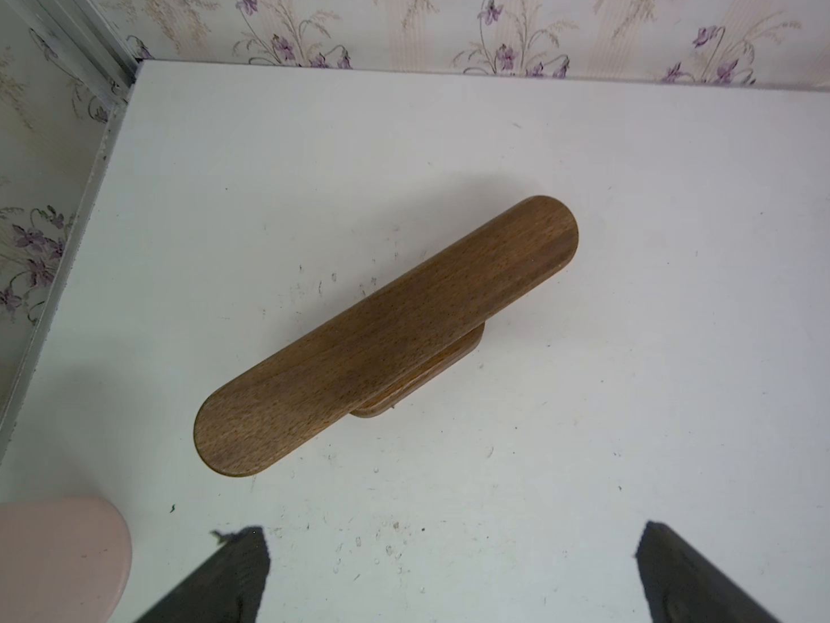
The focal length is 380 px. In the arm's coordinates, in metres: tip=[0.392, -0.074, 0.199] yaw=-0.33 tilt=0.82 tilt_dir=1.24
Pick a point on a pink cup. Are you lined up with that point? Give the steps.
Pink cup: at (5, 582)
Where the gripper would land if lowered vertically: (456, 503)
Gap right in the picture ≈ -0.233 m
Gap up in the picture ≈ -0.030 m
Picture right, in the arm's axes = (cos(yaw), sin(yaw)) = (cos(-0.33), sin(-0.33)) = (0.946, -0.324)
Picture up, in the arm's axes = (-sin(yaw), cos(yaw)) = (0.324, 0.946)
Move = gap right · picture right + gap up · picture up = -0.233 · (0.946, -0.324) + (-0.030) · (0.324, 0.946) = (-0.230, 0.047) m
Target = tip + move = (0.392, -0.074) + (-0.230, 0.047) = (0.162, -0.027) m
Distance to move = √((-0.230)² + 0.047²) = 0.235 m
Lined up (within 0.02 m)? 0.235 ≥ 0.02, so no
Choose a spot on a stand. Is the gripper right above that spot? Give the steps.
Stand: at (383, 335)
Where the gripper would land if lowered vertically: (456, 503)
Gap right in the picture ≈ -0.042 m
Gap up in the picture ≈ 0.088 m
Picture right, in the arm's axes = (cos(yaw), sin(yaw)) = (cos(-0.33), sin(-0.33)) = (0.946, -0.324)
Picture up, in the arm's axes = (-sin(yaw), cos(yaw)) = (0.324, 0.946)
Move = gap right · picture right + gap up · picture up = -0.042 · (0.946, -0.324) + 0.088 · (0.324, 0.946) = (-0.011, 0.097) m
Target = tip + move = (0.392, -0.074) + (-0.011, 0.097) = (0.381, 0.023) m
Distance to move = √((-0.011)² + 0.097²) = 0.098 m
Lined up (within 0.02 m)? 0.098 ≥ 0.02, so no
